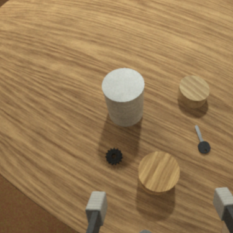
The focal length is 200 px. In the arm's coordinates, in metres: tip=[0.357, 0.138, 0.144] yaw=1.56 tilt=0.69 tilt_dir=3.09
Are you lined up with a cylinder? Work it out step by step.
Cylinder: at (158, 173)
Where the gripper would land, going straight down: (148, 208)
Gap right in the picture ≈ 0.012 m
Gap up in the picture ≈ 0.046 m
Picture right, in the arm's axes = (cos(yaw), sin(yaw)) = (cos(1.56), sin(1.56)) = (0.011, 1.000)
Picture up, in the arm's axes = (-sin(yaw), cos(yaw)) = (-1.000, 0.011)
Move = gap right × picture right + gap up × picture up = 0.012 × (0.011, 1.000) + 0.046 × (-1.000, 0.011) = (-0.046, 0.013) m
Goal = tip + move = (0.357, 0.138) + (-0.046, 0.013) = (0.311, 0.151) m
Length of the move = √((-0.046)² + 0.013²) = 0.048 m
Lined up (within 0.02 m)? 0.048 ≥ 0.02, so no
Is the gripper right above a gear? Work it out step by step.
Gear: at (112, 153)
Where the gripper would land, going straight down: (148, 208)
Gap right in the picture ≈ -0.054 m
Gap up in the picture ≈ 0.084 m
Picture right, in the arm's axes = (cos(yaw), sin(yaw)) = (cos(1.56), sin(1.56)) = (0.011, 1.000)
Picture up, in the arm's axes = (-sin(yaw), cos(yaw)) = (-1.000, 0.011)
Move = gap right × picture right + gap up × picture up = -0.054 × (0.011, 1.000) + 0.084 × (-1.000, 0.011) = (-0.085, -0.053) m
Goal = tip + move = (0.357, 0.138) + (-0.085, -0.053) = (0.272, 0.085) m
Length of the move = √((-0.085)² + (-0.053)²) = 0.100 m
Lined up (within 0.02 m)? 0.100 ≥ 0.02, so no
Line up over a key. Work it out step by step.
Key: at (202, 143)
Where the gripper would land, going straight down: (148, 208)
Gap right in the picture ≈ 0.091 m
Gap up in the picture ≈ 0.100 m
Picture right, in the arm's axes = (cos(yaw), sin(yaw)) = (cos(1.56), sin(1.56)) = (0.011, 1.000)
Picture up, in the arm's axes = (-sin(yaw), cos(yaw)) = (-1.000, 0.011)
Move = gap right × picture right + gap up × picture up = 0.091 × (0.011, 1.000) + 0.100 × (-1.000, 0.011) = (-0.099, 0.092) m
Goal = tip + move = (0.357, 0.138) + (-0.099, 0.092) = (0.258, 0.230) m
Length of the move = √((-0.099)² + 0.092²) = 0.135 m
Already lined up (within 0.02 m)? 0.135 ≥ 0.02, so no
